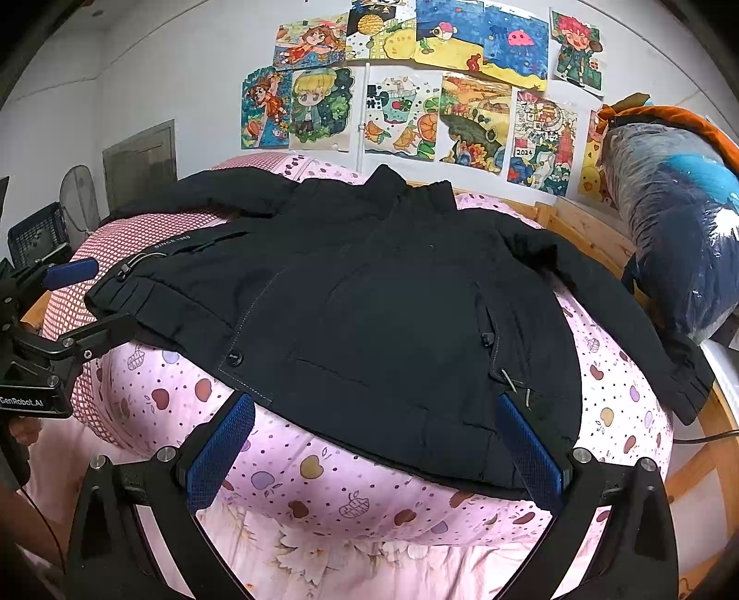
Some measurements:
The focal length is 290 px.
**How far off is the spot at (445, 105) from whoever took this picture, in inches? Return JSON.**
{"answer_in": 31.1}

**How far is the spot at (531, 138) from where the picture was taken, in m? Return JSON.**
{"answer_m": 0.774}

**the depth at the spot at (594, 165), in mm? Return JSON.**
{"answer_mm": 742}

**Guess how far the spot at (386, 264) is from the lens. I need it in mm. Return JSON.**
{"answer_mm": 278}

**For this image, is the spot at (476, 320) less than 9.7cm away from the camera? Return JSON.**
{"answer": false}

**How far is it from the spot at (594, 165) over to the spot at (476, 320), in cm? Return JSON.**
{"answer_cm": 109.3}

